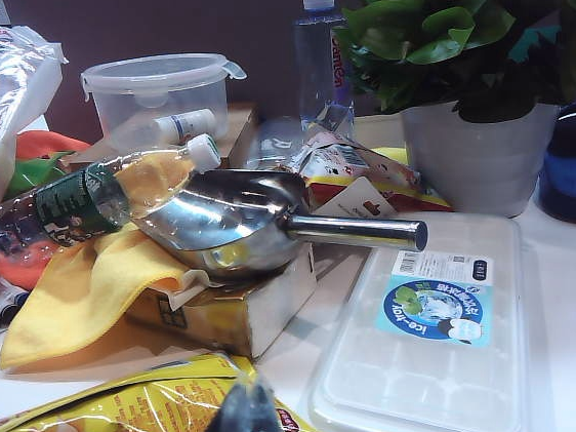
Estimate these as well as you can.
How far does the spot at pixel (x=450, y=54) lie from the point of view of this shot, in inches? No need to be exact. 12
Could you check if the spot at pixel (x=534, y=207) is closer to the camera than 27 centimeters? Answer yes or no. No
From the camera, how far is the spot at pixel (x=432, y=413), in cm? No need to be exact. 24
